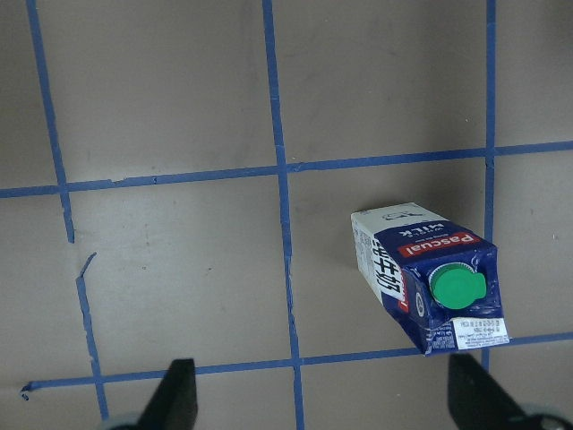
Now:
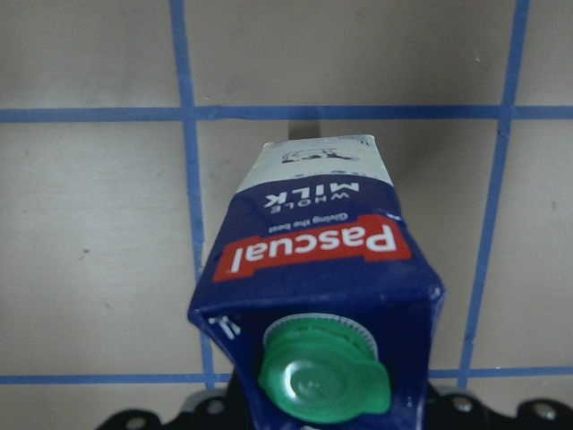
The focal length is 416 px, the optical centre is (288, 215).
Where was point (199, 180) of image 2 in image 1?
[288, 213]
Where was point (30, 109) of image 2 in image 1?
[178, 174]
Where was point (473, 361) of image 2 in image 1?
hidden
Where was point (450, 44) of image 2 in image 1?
[448, 112]
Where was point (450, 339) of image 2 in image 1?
hidden
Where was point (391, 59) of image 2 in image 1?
[411, 125]
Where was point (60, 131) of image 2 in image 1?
[197, 186]
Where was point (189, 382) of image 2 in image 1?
[282, 366]
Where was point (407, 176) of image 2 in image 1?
[429, 199]
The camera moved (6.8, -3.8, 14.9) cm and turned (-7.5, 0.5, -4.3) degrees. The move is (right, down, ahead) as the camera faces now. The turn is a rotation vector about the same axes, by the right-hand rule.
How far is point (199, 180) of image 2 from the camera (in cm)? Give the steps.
In image 1: (288, 213)
Lens distortion: small
Corrected for the turn = (288, 213) rotated by (7.5, -0.5, 4.3) degrees = (287, 158)
Disparity in x = 287 − 199 = 88 px
Pixels from centre = 287 − 288 = -1 px
Depth = (focal length × move right − pixels from centre × move ahead) ÷ disparity = (416 × 6.8 − (-1) × 14.9) ÷ 88 = (2828.8 − (-14.9)) ÷ 88 = 2843.7 ÷ 88 = 32.3 cm
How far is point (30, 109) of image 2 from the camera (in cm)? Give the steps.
In image 1: (178, 174)
Lens distortion: small
Corrected for the turn = (178, 174) rotated by (7.5, -0.5, 4.3) degrees = (177, 109)
Disparity in x = 177 − 30 = 147 px
Pixels from centre = 177 − 288 = -111 px
Depth = (focal length × move right − pixels from centre × move ahead) ÷ disparity = (416 × 6.8 − (-111) × 14.9) ÷ 147 = (2828.8 − (-1653.9)) ÷ 147 = 4482.7 ÷ 147 = 30.5 cm
